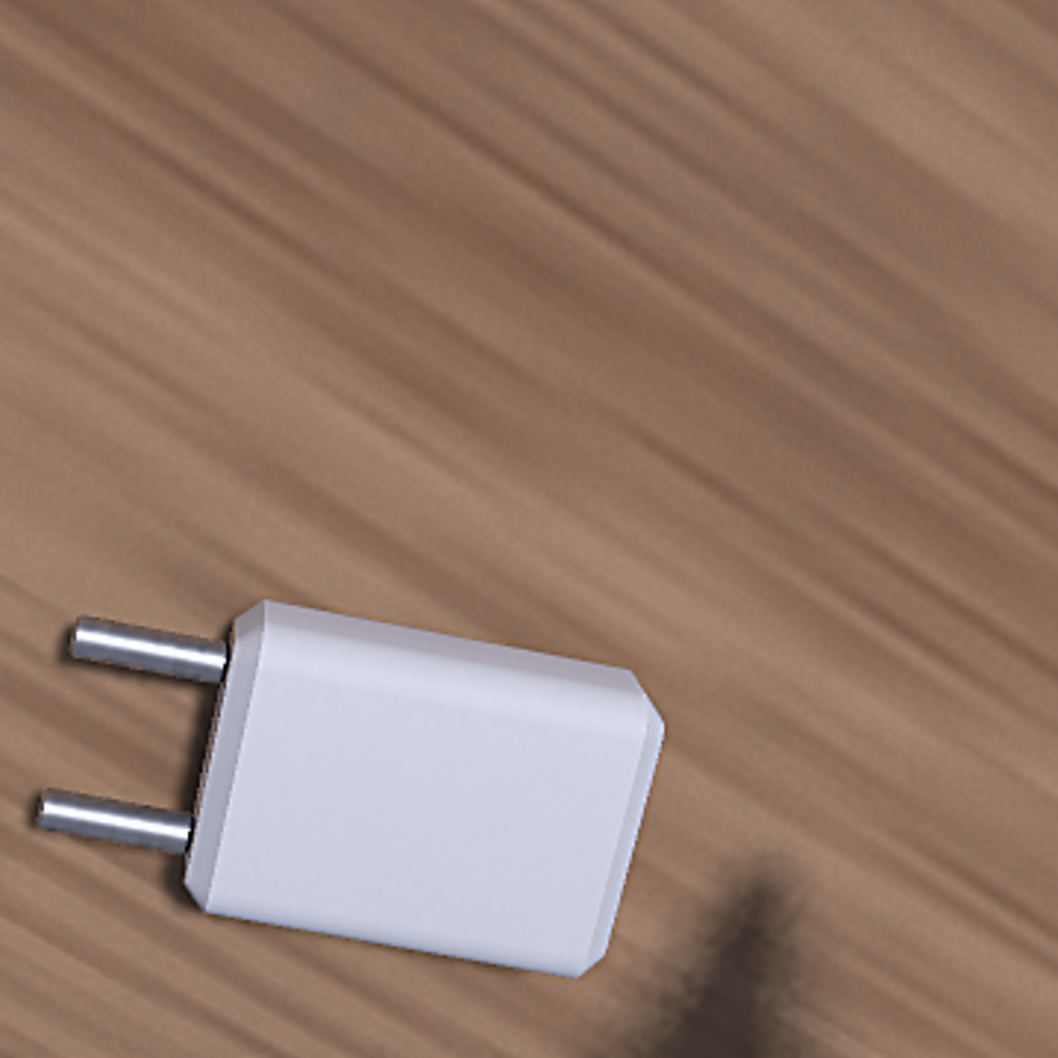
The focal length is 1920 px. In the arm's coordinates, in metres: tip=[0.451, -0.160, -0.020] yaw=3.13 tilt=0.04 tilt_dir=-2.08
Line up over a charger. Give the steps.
Charger: at (395, 786)
Going straight down, the gripper lands at: (391, 772)
Offset right in the picture ≈ 0.001 m
Offset up in the picture ≈ -0.002 m
Picture right, in the arm's axes = (cos(yaw), sin(yaw)) = (cos(3.13), sin(3.13)) = (-1.000, 0.012)
Picture up, in the arm's axes = (-sin(yaw), cos(yaw)) = (-0.012, -1.000)
Move = offset right · picture right + offset up · picture up = 0.001 · (-1.000, 0.012) + (-0.002) · (-0.012, -1.000) = (-0.001, 0.002) m
Target = tip + move = (0.451, -0.160) + (-0.001, 0.002) = (0.450, -0.158) m
Length of the move = √((-0.001)² + 0.002²) = 0.002 m
Lined up already (within 0.02 m)? 0.002 < 0.02, so yes
